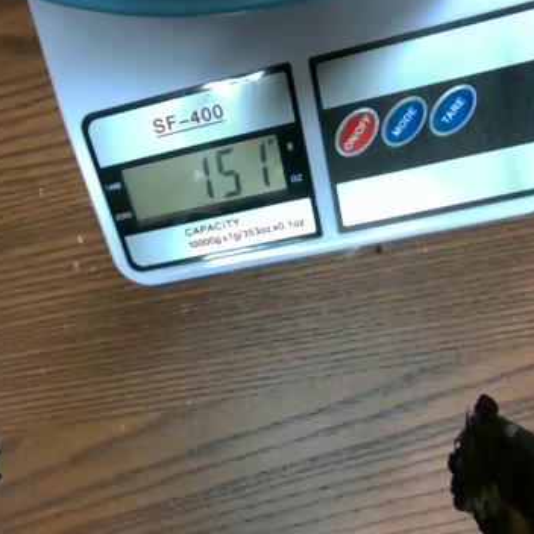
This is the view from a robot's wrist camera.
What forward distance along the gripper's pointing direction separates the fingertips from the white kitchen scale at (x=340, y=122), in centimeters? 8.4
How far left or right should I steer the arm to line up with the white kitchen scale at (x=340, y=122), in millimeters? right by 33
